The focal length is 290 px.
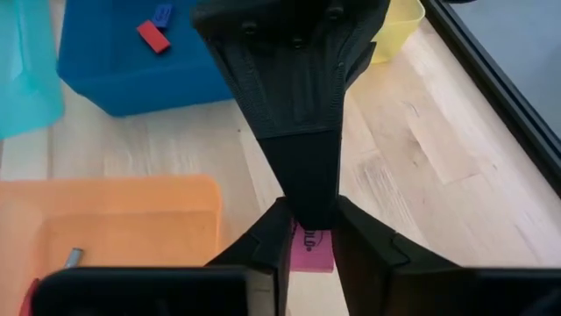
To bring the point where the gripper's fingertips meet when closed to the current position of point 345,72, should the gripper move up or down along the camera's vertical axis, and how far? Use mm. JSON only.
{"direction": "up", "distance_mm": 46}

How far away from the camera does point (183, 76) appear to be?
26.8 cm

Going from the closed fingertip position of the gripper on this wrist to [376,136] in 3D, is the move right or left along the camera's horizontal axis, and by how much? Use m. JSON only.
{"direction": "right", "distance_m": 0.096}

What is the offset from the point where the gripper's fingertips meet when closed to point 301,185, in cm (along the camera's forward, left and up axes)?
(-1.1, 0.4, 1.0)

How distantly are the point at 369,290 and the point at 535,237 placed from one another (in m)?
0.312

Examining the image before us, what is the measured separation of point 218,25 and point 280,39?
1.9 centimetres

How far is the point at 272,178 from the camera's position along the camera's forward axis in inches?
11.41

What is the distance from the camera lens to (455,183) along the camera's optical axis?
0.978ft

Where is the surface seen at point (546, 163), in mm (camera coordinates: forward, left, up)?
(300, -282, -4)

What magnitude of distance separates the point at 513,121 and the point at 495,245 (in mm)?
149

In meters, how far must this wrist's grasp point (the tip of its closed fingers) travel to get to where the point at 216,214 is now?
0.181

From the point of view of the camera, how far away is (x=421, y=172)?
0.990ft

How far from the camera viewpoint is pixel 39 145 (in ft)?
0.957

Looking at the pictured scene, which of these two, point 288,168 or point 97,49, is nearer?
point 288,168

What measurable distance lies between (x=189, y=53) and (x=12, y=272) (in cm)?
28.0

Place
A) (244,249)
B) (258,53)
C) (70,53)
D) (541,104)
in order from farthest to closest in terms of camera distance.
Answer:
(541,104)
(70,53)
(258,53)
(244,249)

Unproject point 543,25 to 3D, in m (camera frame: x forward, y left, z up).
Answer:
(1.717, -1.588, 0.814)

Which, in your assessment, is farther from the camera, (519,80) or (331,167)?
(519,80)

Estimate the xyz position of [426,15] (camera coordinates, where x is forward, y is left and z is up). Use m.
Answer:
(0.404, -0.207, 0.207)

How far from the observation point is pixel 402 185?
294mm

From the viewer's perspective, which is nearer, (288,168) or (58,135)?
(288,168)

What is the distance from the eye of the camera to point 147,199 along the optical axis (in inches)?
10.75

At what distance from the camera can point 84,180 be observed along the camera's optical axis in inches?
10.94

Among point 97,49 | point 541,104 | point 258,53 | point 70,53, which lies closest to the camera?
point 258,53

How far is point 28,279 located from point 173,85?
0.208 meters

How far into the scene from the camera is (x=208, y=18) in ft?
0.271

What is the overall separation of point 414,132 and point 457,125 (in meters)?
0.055
